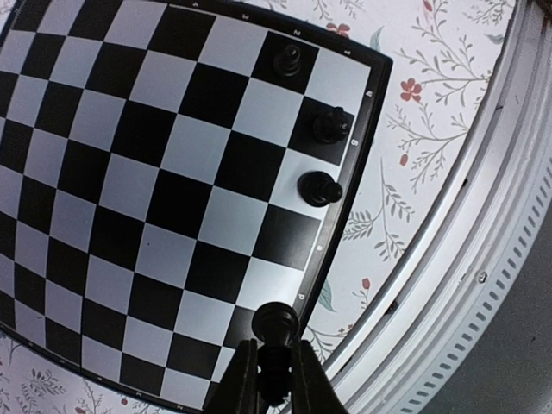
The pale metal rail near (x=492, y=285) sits 7.9 in from the camera.
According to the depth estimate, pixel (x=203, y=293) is 6.4 in from the camera.
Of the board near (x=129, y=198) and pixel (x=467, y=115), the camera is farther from pixel (x=467, y=115).
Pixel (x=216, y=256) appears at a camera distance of 6.3 in.
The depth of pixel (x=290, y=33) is 5.9 in.
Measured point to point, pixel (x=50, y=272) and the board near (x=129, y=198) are 3.3 in apart.
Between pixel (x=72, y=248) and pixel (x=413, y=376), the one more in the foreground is pixel (x=72, y=248).
